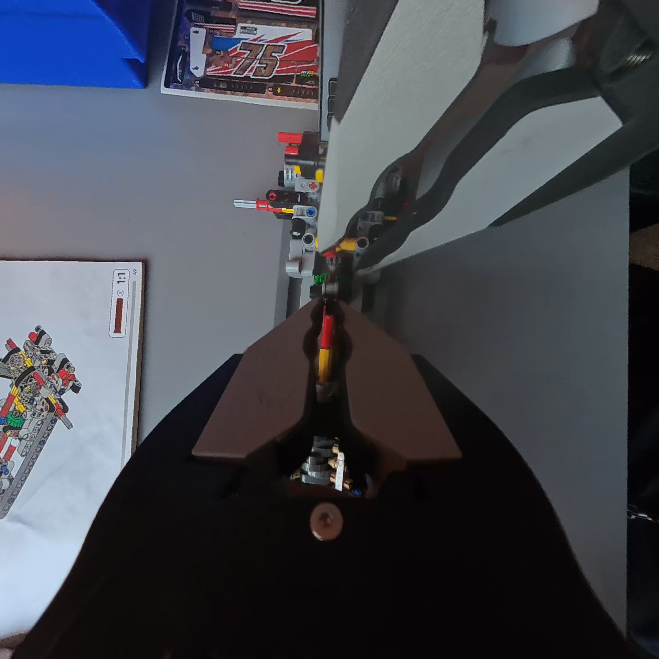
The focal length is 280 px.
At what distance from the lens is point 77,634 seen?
3.8 cm

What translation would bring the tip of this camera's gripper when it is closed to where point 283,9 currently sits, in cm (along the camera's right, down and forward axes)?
(-3.3, -21.6, 4.7)

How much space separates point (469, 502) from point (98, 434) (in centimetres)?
22.6

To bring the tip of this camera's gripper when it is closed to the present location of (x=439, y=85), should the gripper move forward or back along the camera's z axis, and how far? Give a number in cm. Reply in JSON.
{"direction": "back", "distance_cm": 8.0}

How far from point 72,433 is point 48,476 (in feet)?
0.103

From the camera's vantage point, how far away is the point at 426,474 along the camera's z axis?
2.43 inches

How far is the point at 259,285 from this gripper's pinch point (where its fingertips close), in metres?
0.063

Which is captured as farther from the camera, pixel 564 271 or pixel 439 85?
pixel 564 271

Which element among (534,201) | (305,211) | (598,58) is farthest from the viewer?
(305,211)

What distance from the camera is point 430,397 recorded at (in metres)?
0.079

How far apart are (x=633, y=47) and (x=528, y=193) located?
36 millimetres

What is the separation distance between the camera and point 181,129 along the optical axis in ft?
0.648

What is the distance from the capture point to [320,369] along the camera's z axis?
149mm

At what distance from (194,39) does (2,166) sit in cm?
16.6

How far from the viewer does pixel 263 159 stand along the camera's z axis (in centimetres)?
19.5

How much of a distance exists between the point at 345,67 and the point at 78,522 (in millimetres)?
281

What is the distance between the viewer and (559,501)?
178mm

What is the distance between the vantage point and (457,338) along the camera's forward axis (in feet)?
0.607

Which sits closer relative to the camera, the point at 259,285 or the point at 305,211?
the point at 305,211

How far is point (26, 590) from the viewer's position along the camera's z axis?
0.179m

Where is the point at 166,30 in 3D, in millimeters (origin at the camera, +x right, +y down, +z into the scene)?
(-118, -218, 201)

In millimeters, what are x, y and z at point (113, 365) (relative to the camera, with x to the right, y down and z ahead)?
(-146, 24, 187)

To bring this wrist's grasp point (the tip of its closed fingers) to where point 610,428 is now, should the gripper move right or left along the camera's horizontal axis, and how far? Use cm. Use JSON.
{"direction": "right", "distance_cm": 18.2}

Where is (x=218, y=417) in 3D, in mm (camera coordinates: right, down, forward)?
(-30, 23, 73)

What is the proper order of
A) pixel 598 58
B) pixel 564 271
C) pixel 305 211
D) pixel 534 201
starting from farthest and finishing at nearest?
1. pixel 564 271
2. pixel 305 211
3. pixel 534 201
4. pixel 598 58

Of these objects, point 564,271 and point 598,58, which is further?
point 564,271

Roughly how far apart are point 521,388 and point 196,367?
218mm
